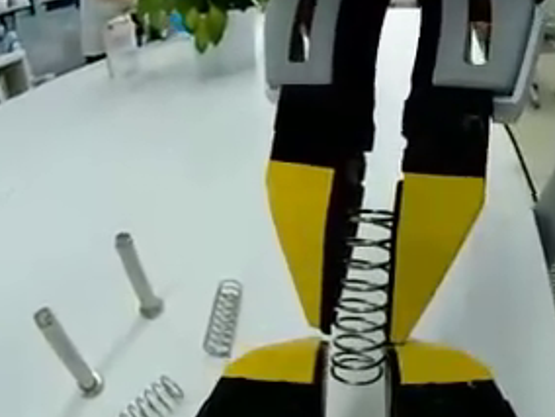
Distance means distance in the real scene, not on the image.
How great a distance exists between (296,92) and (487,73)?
5.3 cm

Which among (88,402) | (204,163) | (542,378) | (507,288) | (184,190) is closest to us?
(542,378)

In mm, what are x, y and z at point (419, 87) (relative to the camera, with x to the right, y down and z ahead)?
(36, -31, 100)

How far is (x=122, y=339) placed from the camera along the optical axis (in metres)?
0.242

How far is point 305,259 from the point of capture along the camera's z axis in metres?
0.113

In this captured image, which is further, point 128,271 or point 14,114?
point 14,114

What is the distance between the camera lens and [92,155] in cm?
51.4

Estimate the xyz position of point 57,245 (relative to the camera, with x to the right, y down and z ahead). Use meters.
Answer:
(-0.201, 0.039, 0.339)

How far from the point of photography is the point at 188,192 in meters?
0.394

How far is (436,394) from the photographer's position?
0.249 ft

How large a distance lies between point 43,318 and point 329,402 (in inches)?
5.73

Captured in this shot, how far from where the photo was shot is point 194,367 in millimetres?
221

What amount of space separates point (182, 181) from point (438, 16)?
1.149 ft

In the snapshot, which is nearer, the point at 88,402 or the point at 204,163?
the point at 88,402

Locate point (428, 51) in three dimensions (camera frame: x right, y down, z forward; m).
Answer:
(0.040, -0.042, 0.101)

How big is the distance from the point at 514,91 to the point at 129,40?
977mm

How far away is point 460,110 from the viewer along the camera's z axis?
3.67 inches

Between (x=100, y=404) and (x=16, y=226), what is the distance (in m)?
0.261

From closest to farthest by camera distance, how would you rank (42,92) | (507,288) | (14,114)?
(507,288), (14,114), (42,92)

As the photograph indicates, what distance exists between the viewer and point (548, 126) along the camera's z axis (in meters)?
2.158

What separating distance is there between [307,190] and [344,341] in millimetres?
45

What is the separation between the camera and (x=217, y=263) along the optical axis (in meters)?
0.298

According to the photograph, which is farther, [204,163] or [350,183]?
[204,163]
